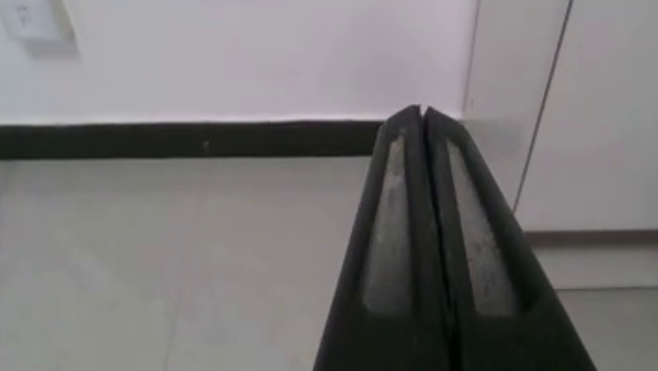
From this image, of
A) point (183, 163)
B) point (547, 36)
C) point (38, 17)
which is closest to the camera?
point (547, 36)

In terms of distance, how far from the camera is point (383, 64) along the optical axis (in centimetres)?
70.3

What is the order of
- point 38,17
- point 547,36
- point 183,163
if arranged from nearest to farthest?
point 547,36
point 38,17
point 183,163

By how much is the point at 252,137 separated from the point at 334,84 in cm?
12.5

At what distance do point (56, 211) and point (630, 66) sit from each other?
0.65m

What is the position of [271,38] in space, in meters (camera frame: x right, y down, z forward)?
(-0.065, -0.166, 0.680)

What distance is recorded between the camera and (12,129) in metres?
0.76

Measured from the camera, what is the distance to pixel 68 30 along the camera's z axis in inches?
26.36

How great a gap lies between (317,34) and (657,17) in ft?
1.20

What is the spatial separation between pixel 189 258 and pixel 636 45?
51.2 cm

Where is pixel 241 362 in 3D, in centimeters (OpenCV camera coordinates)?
(-8.8, 17.9, 62.8)

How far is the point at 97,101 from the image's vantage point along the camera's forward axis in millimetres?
741

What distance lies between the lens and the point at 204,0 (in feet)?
2.13

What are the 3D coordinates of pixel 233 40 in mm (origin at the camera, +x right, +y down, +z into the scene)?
(-107, -164, 682)

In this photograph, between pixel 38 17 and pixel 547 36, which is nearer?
pixel 547 36

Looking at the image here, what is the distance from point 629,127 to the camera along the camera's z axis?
0.49 metres

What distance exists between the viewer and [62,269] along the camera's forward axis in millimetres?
703

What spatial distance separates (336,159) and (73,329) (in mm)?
360

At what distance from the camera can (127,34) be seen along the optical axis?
0.68 metres

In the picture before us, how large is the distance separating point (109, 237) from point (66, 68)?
0.20 m

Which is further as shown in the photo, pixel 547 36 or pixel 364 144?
pixel 364 144

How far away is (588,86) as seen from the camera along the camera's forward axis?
457mm
